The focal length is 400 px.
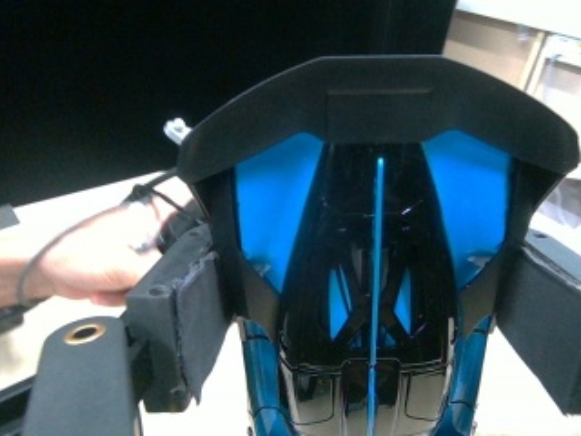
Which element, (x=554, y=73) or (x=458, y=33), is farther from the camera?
(x=458, y=33)

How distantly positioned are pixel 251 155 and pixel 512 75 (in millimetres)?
1746

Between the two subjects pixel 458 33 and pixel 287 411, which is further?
pixel 458 33

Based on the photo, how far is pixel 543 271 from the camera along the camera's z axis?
72 millimetres

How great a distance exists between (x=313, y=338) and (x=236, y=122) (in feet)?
0.154

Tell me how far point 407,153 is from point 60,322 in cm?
34.8

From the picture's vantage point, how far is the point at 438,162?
0.072m

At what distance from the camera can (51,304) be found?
1.141ft

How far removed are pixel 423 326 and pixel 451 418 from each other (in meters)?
0.026

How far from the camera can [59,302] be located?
350 mm

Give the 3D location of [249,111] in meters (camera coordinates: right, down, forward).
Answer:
(-0.007, -0.018, 0.069)

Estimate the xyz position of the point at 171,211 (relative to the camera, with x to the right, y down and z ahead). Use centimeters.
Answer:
(-7.3, -0.4, 25.2)

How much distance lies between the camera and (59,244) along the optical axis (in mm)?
241

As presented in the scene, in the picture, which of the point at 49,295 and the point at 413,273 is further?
the point at 49,295

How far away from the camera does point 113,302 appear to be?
0.252 meters

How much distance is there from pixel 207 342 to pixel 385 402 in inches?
1.64

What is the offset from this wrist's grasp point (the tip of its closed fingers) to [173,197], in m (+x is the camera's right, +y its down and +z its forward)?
(-0.093, -0.022, 0.150)

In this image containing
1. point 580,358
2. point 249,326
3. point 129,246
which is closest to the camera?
point 580,358

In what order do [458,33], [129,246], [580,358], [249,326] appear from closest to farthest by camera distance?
[580,358] → [249,326] → [129,246] → [458,33]

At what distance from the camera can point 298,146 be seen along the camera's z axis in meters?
0.074

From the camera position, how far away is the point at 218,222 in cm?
8.0

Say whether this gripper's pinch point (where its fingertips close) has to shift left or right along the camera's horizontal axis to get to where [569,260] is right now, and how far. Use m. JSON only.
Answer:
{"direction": "right", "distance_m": 0.036}

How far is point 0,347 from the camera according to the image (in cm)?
31.1

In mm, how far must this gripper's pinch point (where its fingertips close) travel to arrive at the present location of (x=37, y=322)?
321

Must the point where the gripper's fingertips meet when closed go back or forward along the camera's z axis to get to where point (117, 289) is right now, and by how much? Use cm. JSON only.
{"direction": "forward", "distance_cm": 13.1}

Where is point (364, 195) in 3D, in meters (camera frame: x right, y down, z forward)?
(0.014, -0.004, 0.075)

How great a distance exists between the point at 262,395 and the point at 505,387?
277mm
